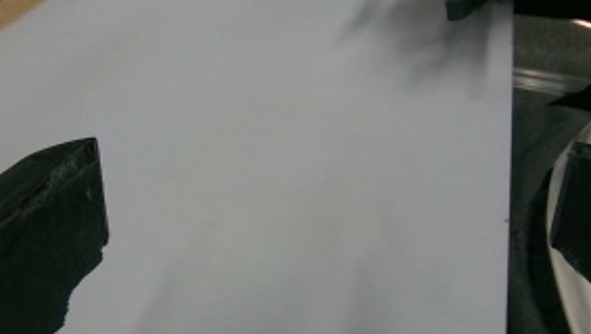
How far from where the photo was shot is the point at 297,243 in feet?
0.890

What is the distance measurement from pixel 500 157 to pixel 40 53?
0.416m

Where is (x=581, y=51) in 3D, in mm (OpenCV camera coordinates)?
(845, -343, 1328)

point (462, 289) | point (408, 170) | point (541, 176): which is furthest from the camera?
point (541, 176)

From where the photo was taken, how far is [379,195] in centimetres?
29.3

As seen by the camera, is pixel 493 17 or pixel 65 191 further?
pixel 493 17

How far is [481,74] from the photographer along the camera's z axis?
37.1cm

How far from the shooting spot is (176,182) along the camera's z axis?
307mm

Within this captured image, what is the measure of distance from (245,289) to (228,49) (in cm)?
24.1

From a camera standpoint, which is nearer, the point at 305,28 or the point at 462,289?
the point at 462,289

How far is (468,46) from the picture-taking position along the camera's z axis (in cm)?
39.6

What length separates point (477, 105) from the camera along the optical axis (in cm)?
34.6

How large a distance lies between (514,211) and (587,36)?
1.348 metres

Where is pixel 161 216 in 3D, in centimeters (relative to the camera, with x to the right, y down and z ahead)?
(-8.5, 3.1, 28.9)

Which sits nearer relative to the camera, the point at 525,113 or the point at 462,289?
the point at 462,289

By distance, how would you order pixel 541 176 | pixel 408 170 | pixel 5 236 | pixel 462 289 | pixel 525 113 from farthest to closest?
pixel 525 113 → pixel 541 176 → pixel 408 170 → pixel 462 289 → pixel 5 236

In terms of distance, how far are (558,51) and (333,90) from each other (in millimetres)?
1256

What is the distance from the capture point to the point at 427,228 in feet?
0.900

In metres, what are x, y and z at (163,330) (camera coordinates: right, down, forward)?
(-0.069, 0.085, 0.239)

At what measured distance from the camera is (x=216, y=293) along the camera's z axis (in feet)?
0.827

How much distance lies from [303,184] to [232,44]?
0.184 meters

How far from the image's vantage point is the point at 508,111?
0.340 metres

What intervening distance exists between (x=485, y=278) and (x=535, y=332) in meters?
0.054
